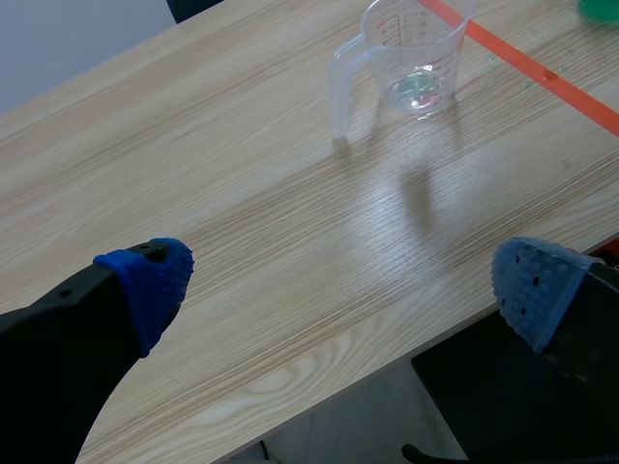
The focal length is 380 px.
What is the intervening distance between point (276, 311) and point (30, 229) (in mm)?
320

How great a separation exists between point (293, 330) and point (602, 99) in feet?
1.120

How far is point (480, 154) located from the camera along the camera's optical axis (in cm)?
34.0

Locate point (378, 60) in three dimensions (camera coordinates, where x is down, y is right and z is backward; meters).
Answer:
(-0.157, 0.058, -0.330)

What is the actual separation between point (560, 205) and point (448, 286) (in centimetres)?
11.4

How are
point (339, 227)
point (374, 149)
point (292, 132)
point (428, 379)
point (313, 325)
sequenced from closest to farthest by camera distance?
1. point (313, 325)
2. point (339, 227)
3. point (374, 149)
4. point (292, 132)
5. point (428, 379)

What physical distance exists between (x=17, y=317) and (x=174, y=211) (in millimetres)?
344

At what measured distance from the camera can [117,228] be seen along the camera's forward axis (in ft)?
1.298

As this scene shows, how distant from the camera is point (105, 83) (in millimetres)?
546

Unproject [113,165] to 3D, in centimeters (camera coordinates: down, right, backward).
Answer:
(-8.8, -23.6, -44.9)

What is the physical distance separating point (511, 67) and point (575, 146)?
0.380ft

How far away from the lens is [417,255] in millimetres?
306

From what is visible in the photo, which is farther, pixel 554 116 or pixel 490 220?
pixel 554 116

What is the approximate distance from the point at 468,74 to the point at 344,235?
0.732 feet

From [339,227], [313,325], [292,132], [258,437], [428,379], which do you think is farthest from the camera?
[428,379]

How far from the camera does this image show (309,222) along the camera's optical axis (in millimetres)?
346

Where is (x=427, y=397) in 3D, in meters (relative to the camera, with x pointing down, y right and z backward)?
(0.398, 0.290, -0.948)

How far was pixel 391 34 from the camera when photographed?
37.3 cm

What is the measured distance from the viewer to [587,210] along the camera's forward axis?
11.51 inches

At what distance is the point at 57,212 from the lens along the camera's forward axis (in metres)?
0.429

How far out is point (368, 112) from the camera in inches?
15.65

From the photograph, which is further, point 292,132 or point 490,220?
point 292,132

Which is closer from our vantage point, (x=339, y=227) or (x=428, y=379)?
(x=339, y=227)
